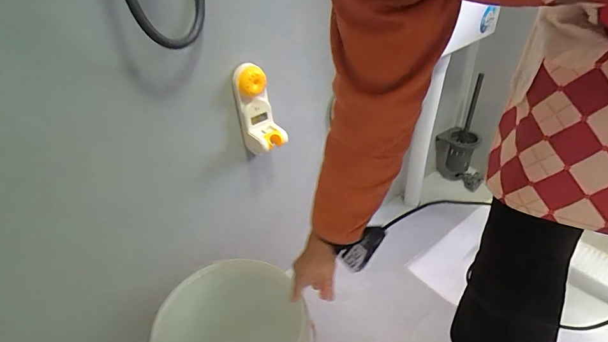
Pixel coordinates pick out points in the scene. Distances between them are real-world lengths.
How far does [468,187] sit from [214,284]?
0.945 meters

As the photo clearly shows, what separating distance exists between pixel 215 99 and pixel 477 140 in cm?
88.7

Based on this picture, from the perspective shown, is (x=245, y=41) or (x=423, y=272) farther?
(x=423, y=272)

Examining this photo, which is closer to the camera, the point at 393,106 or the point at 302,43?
the point at 393,106

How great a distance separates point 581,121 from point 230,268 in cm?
63.3

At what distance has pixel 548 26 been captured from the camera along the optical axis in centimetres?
42.6

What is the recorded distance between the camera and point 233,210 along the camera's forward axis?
30.48 inches

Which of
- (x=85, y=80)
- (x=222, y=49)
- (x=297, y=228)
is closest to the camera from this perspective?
(x=85, y=80)

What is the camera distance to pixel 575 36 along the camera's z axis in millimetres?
401

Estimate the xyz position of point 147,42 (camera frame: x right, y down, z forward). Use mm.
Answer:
(-230, -188, 559)

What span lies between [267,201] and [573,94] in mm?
603

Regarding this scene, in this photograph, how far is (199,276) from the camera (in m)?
0.724

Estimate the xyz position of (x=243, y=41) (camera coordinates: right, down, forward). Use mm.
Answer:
(-104, -225, 653)

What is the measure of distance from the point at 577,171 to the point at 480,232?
0.689 metres

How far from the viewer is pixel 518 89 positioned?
0.498 meters

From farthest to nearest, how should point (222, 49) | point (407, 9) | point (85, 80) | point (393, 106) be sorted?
point (222, 49)
point (85, 80)
point (393, 106)
point (407, 9)

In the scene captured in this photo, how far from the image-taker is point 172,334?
0.673 metres

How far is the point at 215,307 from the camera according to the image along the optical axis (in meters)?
0.735

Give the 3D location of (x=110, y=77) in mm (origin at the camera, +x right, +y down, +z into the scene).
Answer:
(-276, -133, 544)

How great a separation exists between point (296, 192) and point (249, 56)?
354mm

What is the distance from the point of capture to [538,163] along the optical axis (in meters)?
0.442

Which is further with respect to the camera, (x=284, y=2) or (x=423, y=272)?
(x=423, y=272)

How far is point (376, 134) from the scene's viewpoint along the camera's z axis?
35.7cm
